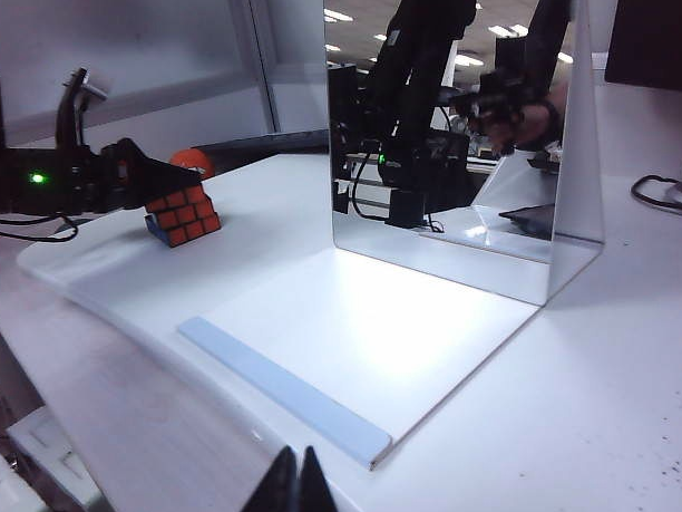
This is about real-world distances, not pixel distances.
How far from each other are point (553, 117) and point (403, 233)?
13.8cm

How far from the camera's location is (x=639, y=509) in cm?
20.2

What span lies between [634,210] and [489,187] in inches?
7.65

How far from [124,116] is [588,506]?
2.681 feet

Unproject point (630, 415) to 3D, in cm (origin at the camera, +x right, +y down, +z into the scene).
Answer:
(14.0, 7.7, 24.5)

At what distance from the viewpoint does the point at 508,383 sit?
0.28m

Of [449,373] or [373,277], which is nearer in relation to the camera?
[449,373]

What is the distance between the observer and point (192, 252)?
19.36 inches

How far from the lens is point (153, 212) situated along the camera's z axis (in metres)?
0.49

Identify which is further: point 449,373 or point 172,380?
point 172,380

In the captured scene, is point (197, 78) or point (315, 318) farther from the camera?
point (197, 78)

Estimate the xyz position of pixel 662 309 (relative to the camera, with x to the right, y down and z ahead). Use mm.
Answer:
(200, 33, 315)

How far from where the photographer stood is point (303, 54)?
3.007ft

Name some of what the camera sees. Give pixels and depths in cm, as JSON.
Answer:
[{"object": "cube", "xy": [182, 215], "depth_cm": 50.6}]

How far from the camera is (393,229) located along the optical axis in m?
0.40

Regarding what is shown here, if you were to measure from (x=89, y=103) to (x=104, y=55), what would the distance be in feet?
1.25

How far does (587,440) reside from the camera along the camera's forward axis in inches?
9.27

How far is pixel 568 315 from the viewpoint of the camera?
1.059 feet
